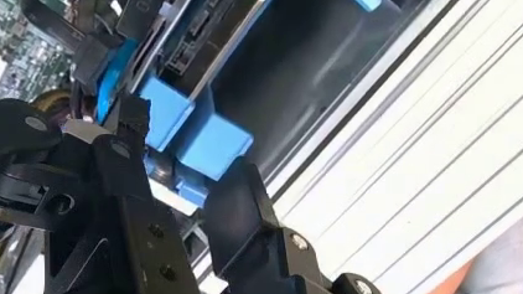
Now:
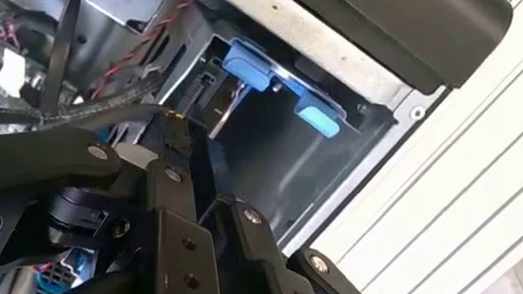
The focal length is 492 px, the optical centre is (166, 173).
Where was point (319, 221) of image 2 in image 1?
[355, 100]
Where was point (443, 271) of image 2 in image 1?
[467, 206]
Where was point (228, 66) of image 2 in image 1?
out of view
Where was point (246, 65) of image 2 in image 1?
out of view
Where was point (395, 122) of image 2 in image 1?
out of view
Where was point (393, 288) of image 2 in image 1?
[416, 223]
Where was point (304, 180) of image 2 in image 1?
[340, 69]
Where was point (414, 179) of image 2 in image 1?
[444, 108]
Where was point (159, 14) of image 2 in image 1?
out of view
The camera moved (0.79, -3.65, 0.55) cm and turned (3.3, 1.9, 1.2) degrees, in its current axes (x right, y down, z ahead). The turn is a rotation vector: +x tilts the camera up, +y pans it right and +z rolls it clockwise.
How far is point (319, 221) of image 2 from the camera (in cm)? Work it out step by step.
Same point in image 1: (355, 100)
Lens distortion: small
Corrected for the turn = (355, 100) rotated by (-3.3, -1.9, -1.2) degrees = (334, 126)
Parallax in y = 126 - 221 = -95 px
Pixels from centre = 126 - 173 = -47 px
Depth = (focal length × move down - pixels from centre × move ahead) / parallax = (492 × (-3.65) - (-47) × 0.55) / (-95) = (-1795.8 - (-25.85)) / (-95) = -1769.95 / (-95) = 18.6 cm
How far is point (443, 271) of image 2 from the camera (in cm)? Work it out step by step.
Same point in image 1: (467, 206)
Lens distortion: small
Corrected for the turn = (467, 206) rotated by (-3.3, -1.9, -1.2) degrees = (447, 228)
Parallax in y = 228 - 271 = -43 px
Pixels from centre = 228 - 173 = 55 px
Depth = (focal length × move down - pixels from centre × move ahead) / parallax = (492 × (-3.65) - 55 × 0.55) / (-43) = (-1795.8 - 30.25) / (-43) = -1826.05 / (-43) = 42.5 cm
